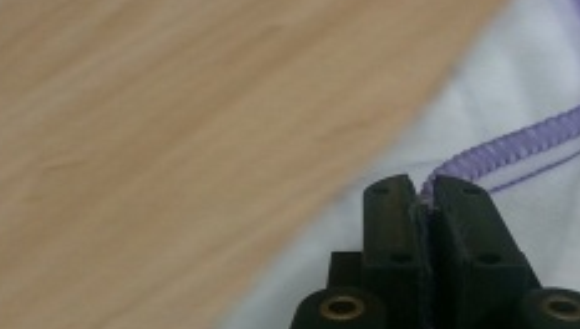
Query: How far does the camera sit from pixel (x=469, y=317), in meters? Roughly is fine.
Result: 0.07m.
Query: How far does the camera sit from pixel (x=454, y=223), in meters? Roughly is fine.
Result: 0.09m.
Query: How far does the camera sit from pixel (x=387, y=200), in meters? Roughly is fine.
Result: 0.10m.
Query: How far does the camera sit from pixel (x=548, y=240), in meters? Roughly is fine.
Result: 0.15m.
